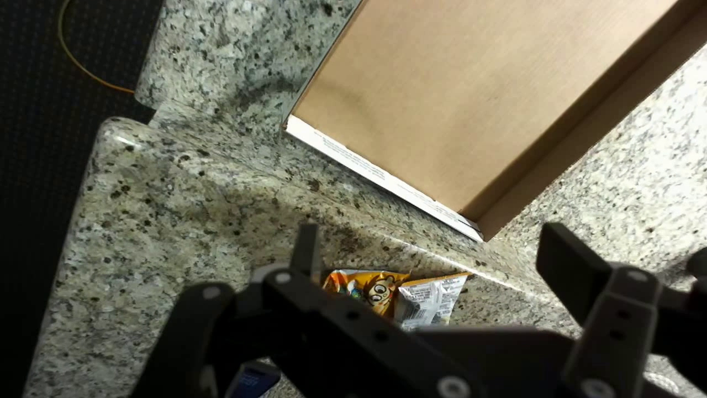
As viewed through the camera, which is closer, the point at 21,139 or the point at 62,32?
the point at 62,32

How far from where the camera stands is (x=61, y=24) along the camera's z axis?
3.708 feet

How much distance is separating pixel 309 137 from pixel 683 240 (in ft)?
2.201

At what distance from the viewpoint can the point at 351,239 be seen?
1.348 ft

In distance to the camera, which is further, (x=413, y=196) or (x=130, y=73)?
(x=130, y=73)

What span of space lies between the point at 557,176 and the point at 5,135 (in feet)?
5.188

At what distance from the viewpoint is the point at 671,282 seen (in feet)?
2.487

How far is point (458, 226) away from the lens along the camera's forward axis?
551 mm

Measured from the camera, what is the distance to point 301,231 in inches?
5.81

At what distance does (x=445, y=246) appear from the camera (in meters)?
0.482

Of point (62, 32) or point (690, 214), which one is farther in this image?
point (62, 32)

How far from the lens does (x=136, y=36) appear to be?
1174 millimetres

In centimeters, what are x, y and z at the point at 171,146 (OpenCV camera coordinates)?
(-15.8, -4.5, 34.7)

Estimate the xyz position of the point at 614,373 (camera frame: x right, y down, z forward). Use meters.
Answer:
(0.046, 0.031, 0.073)

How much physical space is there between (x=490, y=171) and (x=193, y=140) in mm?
371

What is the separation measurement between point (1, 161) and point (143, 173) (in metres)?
1.405

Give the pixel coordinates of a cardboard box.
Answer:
(469,83)

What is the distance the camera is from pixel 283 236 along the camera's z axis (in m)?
0.398
